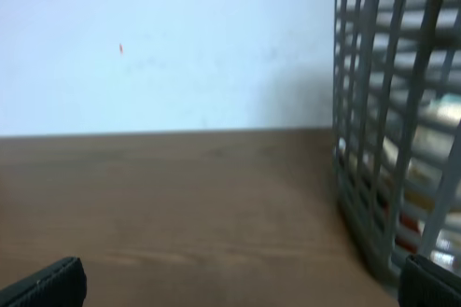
Viewed through the wrist-mounted camera, the grey basket at (429, 64) is displaced vertically from the gripper's boresight by 5.0 cm up.
Measured against the claw, the grey basket at (429, 64) lies right.
The approach-axis offset between the TCP and the grey basket at (429, 64) is 10.9 cm.
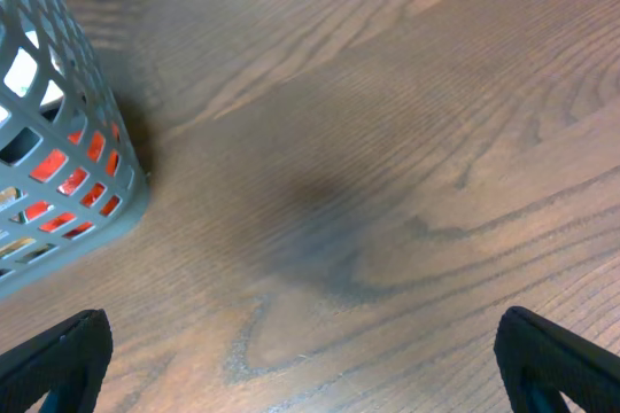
Measured against the claw, the grey basket at (44, 187) lies left.
The approach-axis offset between the TCP and the grey basket at (44, 187) is 13.1 cm.
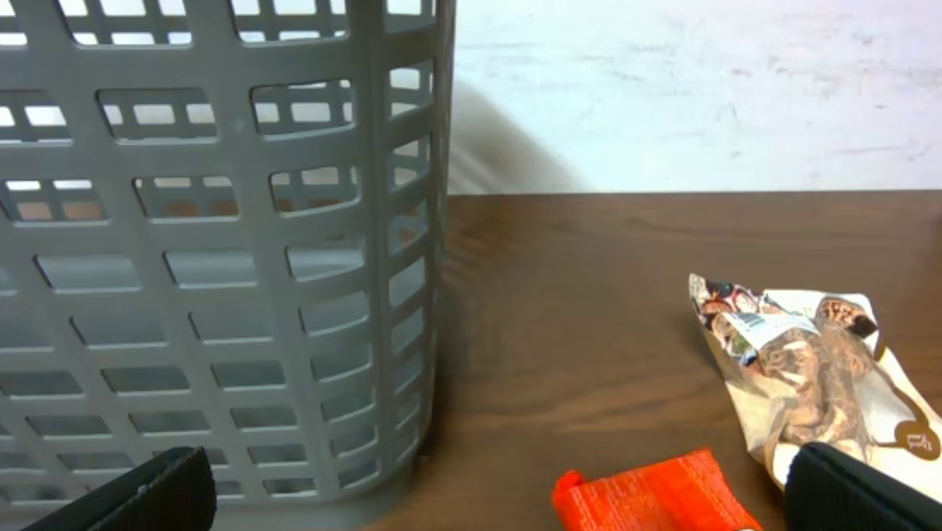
Measured against the claw, the grey basket at (197, 159) lies left.
The approach-axis offset between the TCP and the grey basket at (197, 159) is 7.0 cm.
